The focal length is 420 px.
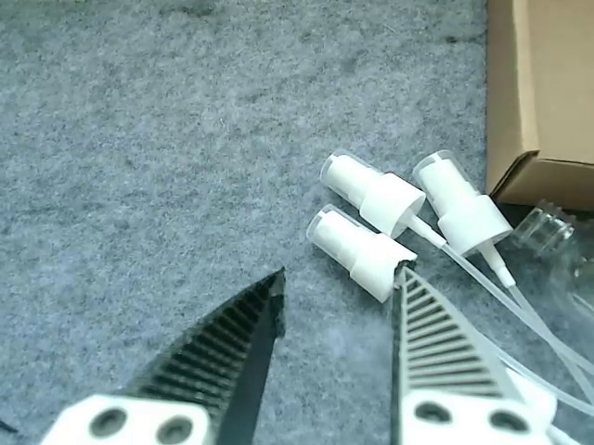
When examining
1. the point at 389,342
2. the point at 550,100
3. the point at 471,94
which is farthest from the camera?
the point at 471,94

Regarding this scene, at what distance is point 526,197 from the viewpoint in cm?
16.3

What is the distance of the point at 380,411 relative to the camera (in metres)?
0.157

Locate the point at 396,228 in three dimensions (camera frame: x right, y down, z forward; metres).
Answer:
(0.039, 0.003, 0.162)

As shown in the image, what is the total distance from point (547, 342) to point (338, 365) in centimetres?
7.8

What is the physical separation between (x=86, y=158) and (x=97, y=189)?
0.79 inches

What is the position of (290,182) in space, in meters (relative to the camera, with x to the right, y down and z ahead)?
(-0.003, -0.018, 0.193)

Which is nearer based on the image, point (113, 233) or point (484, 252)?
point (484, 252)

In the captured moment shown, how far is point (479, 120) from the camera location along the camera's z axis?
7.48 inches

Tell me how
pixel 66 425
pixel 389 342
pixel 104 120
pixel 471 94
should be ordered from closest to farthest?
pixel 66 425
pixel 389 342
pixel 471 94
pixel 104 120

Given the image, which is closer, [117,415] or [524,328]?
[117,415]

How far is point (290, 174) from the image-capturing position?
0.637ft

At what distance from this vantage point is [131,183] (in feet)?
0.673

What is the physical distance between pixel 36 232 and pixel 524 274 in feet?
0.722

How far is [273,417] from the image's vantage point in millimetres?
162

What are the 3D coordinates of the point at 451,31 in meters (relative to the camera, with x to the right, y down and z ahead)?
(0.076, -0.093, 0.207)

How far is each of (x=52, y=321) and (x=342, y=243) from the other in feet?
0.441

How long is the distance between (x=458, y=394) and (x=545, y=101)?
11.1cm

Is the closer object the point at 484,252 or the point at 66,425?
the point at 66,425

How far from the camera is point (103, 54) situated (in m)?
0.235

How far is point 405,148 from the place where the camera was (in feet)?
0.624

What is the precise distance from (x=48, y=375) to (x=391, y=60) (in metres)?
0.212

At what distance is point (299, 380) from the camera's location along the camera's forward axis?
0.165 m
